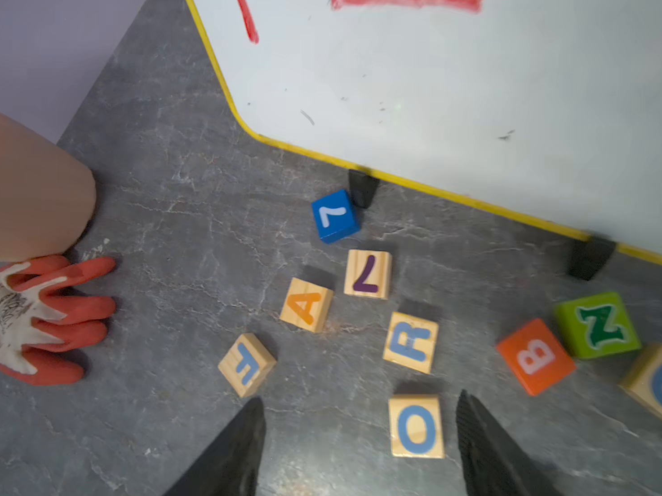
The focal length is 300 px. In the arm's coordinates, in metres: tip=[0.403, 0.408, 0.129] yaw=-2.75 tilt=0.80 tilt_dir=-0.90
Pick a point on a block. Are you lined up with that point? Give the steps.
Block: at (306, 305)
Spot straight below the gripper: (406, 380)
Error right in the picture: about -0.067 m
Error up in the picture: about 0.046 m
Picture right, in the arm's axes = (cos(yaw), sin(yaw)) = (cos(-2.75), sin(-2.75)) = (-0.924, -0.382)
Picture up, in the arm's axes = (-sin(yaw), cos(yaw)) = (0.382, -0.924)
Move = error right * picture right + error up * picture up = -0.067 * (-0.924, -0.382) + 0.046 * (0.382, -0.924) = (0.079, -0.017) m
Goal = tip + move = (0.403, 0.408) + (0.079, -0.017) = (0.482, 0.391) m
Length of the move = sqrt(0.079^2 + (-0.017)^2) = 0.081 m
Lined up (within 0.02 m)? 0.081 >= 0.02, so no
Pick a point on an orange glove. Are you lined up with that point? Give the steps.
Orange glove: at (19, 317)
Spot straight below the gripper: (406, 380)
Error right in the picture: about -0.338 m
Error up in the picture: about 0.039 m
Picture right, in the arm's axes = (cos(yaw), sin(yaw)) = (cos(-2.75), sin(-2.75)) = (-0.924, -0.382)
Picture up, in the arm's axes = (-sin(yaw), cos(yaw)) = (0.382, -0.924)
Move = error right * picture right + error up * picture up = -0.338 * (-0.924, -0.382) + 0.039 * (0.382, -0.924) = (0.327, 0.093) m
Goal = tip + move = (0.403, 0.408) + (0.327, 0.093) = (0.730, 0.501) m
Length of the move = sqrt(0.327^2 + 0.093^2) = 0.340 m
Lined up (within 0.02 m)? 0.340 >= 0.02, so no
